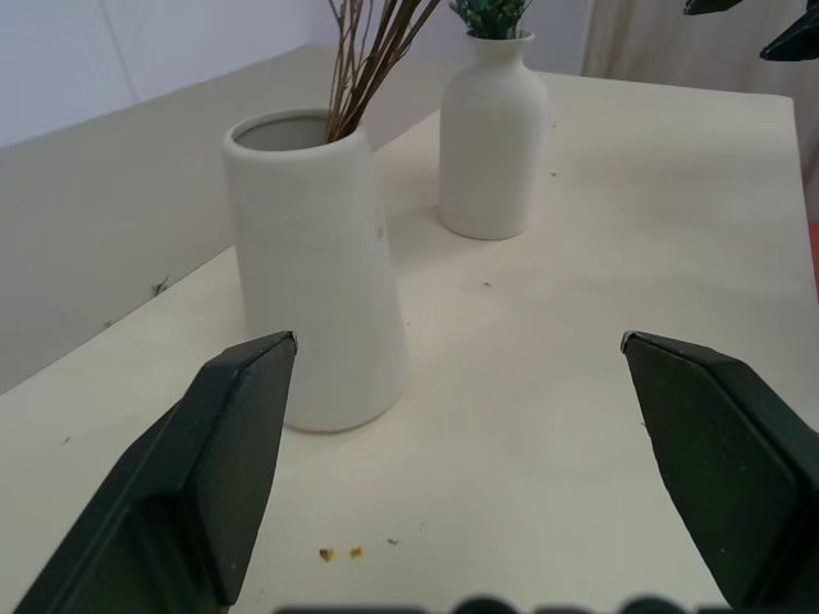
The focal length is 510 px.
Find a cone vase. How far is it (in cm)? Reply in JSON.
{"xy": [321, 269], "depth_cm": 19.9}
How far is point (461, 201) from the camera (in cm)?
37.5
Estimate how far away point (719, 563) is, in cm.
7.2
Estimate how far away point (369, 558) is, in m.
0.204
